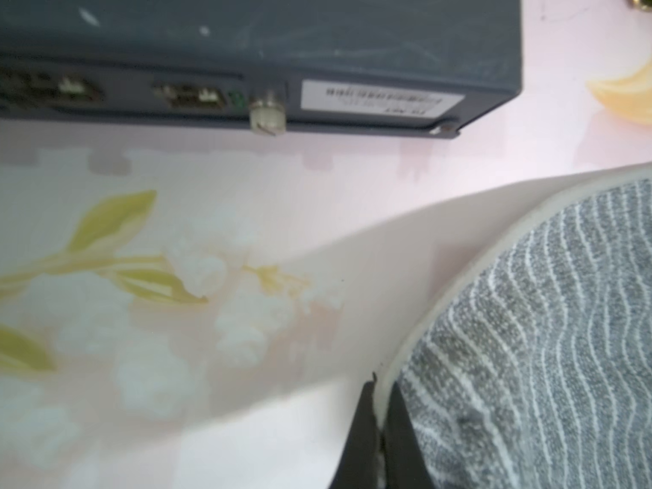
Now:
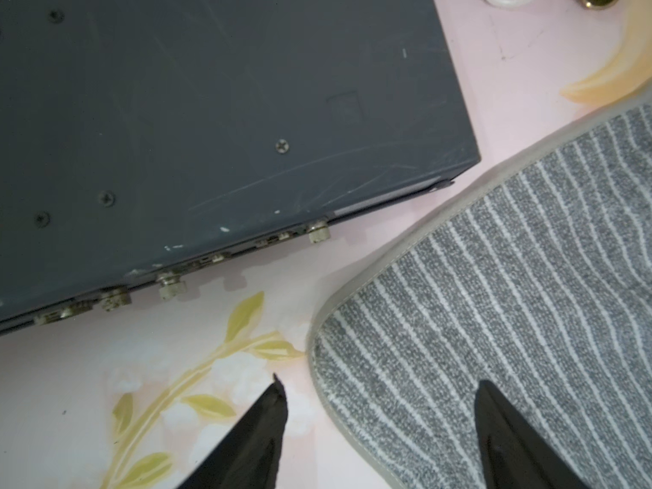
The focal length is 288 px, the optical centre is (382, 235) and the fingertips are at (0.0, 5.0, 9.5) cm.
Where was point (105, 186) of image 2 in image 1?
out of view
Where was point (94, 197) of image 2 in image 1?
out of view
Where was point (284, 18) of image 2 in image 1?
out of view
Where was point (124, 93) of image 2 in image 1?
out of view
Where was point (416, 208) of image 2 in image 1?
[405, 152]
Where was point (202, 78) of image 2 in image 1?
out of view
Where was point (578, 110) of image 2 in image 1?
[598, 114]
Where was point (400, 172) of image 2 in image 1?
[417, 58]
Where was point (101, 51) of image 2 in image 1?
out of view
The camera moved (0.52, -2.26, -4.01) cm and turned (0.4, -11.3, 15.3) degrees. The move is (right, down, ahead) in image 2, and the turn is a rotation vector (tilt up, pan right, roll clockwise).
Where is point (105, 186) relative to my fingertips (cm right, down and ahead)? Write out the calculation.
Same point in image 1: out of view, so can't triangulate
Depth ≈ 10.5 cm
Right of the camera = (x − centre x) × depth ÷ focal length = (105 − 382) × 10.5 ÷ 288 = -10.1 cm
Down from the camera = (y − centre y) × depth ÷ focal length = (186 − 235) × 10.5 ÷ 288 = -1.8 cm
From the fingertips = (right, down, depth) − fingertips = (-10.1, -1.8, 10.5) − (0.0, 5.0, 9.5) = (-10.1, -6.8, 1.0) cm
Between the fingers? no
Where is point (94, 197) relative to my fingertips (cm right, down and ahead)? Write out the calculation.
Same point in image 1: out of view, so can't triangulate
Depth ≈ 10.5 cm
Right of the camera = (x − centre x) × depth ÷ focal length = (94 − 382) × 10.5 ÷ 288 = -10.5 cm
Down from the camera = (y − centre y) × depth ÷ focal length = (197 − 235) × 10.5 ÷ 288 = -1.4 cm
From the fingertips = (right, down, depth) − fingertips = (-10.5, -1.4, 10.5) − (0.0, 5.0, 9.5) = (-10.5, -6.4, 1.0) cm
Between the fingers? no
